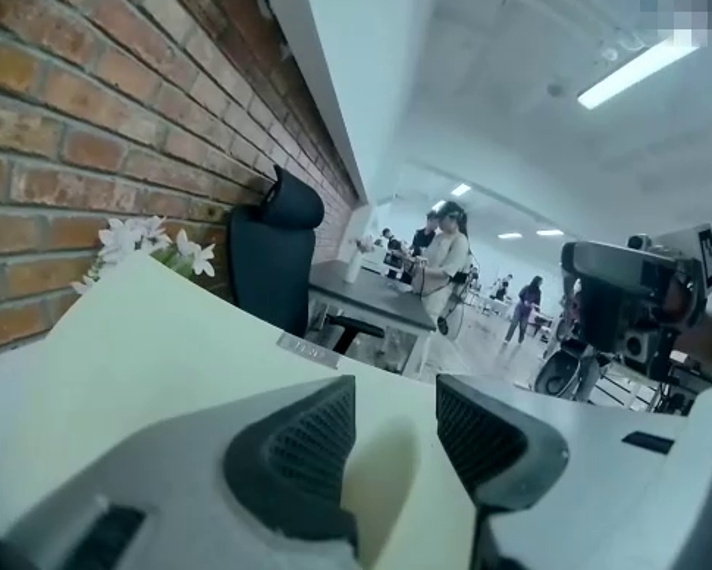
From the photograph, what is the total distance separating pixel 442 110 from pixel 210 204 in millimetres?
2870

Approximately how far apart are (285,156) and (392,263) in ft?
8.050

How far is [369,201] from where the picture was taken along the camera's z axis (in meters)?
2.310

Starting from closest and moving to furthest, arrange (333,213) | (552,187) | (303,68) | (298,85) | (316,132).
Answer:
(303,68) < (298,85) < (316,132) < (333,213) < (552,187)

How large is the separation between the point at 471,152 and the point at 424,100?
89.4 cm

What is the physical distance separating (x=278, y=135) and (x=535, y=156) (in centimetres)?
298.4

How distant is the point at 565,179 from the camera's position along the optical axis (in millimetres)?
1851

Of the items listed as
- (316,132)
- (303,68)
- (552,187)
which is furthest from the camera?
(552,187)

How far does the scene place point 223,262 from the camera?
656 millimetres

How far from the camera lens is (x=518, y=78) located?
1311 mm

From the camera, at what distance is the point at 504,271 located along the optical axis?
3.652 meters

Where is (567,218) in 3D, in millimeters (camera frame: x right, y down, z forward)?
(2714, -843, 2003)

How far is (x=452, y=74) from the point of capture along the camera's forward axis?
5.688 ft

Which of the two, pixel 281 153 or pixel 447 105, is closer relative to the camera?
pixel 281 153

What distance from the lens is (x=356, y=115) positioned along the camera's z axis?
809 millimetres

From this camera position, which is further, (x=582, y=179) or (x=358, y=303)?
(x=582, y=179)

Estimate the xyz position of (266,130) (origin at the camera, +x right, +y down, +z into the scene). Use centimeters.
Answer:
(-28.9, -45.8, 57.6)

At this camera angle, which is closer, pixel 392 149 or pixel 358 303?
pixel 358 303

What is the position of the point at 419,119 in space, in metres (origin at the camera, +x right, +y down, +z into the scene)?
(0.706, -2.028, 2.214)

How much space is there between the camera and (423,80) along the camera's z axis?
201.4cm

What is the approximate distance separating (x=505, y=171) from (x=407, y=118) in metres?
1.397

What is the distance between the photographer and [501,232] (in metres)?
3.503

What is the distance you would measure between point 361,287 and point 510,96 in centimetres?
273.7
